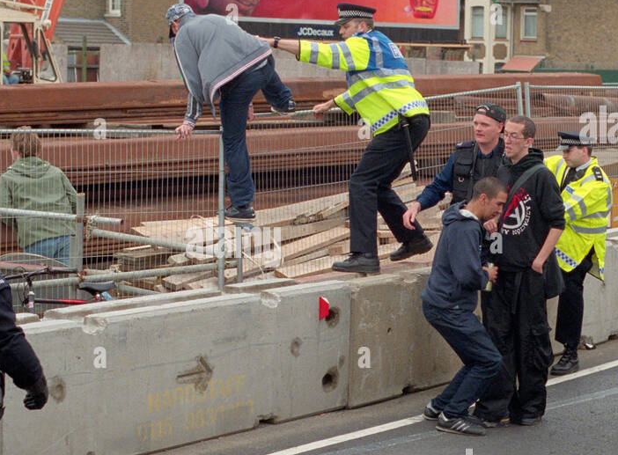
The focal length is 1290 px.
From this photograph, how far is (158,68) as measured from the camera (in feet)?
161

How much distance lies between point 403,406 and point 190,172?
2.53m

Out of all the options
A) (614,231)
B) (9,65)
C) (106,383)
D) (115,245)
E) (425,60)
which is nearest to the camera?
(106,383)

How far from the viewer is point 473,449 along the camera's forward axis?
8850 millimetres

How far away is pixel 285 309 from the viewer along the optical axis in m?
9.45

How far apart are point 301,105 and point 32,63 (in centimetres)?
1330

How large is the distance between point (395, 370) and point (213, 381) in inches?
75.8

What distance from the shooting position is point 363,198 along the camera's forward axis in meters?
10.3

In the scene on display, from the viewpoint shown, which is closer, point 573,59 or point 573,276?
point 573,276

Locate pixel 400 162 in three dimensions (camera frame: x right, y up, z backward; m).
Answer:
(0.74, 0.52, -10.42)

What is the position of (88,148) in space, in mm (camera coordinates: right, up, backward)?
(-1909, 687, -11090)

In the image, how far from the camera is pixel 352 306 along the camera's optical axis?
391 inches

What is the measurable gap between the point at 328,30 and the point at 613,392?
33188 mm

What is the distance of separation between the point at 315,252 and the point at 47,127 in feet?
15.6

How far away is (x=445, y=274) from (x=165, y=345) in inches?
83.8

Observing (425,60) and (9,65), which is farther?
(425,60)

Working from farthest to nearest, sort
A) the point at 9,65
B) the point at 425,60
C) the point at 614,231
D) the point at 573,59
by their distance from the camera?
the point at 573,59 → the point at 425,60 → the point at 9,65 → the point at 614,231

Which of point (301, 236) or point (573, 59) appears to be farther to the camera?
point (573, 59)

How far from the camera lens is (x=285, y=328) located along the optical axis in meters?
9.46

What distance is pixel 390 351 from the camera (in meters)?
10.2

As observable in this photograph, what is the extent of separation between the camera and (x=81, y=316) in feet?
27.5

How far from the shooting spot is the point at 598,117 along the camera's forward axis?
1721cm

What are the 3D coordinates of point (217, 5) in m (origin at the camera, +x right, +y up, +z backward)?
(-2.92, 7.01, -40.94)
